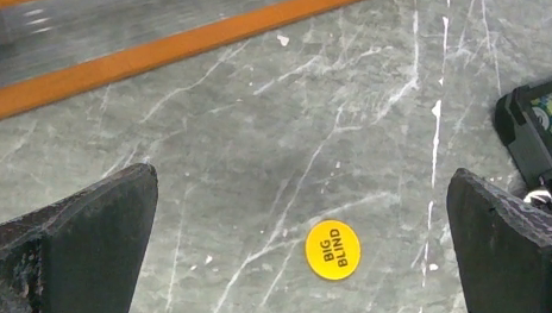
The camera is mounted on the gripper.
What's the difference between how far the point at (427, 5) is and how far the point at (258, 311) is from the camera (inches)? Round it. 6 in
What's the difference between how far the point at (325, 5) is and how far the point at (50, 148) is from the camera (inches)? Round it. 4 in
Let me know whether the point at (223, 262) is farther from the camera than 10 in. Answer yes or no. Yes
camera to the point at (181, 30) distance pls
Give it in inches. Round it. 19 in
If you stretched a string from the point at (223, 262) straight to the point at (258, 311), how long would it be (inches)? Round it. 2 in
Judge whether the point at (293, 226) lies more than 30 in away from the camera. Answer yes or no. No
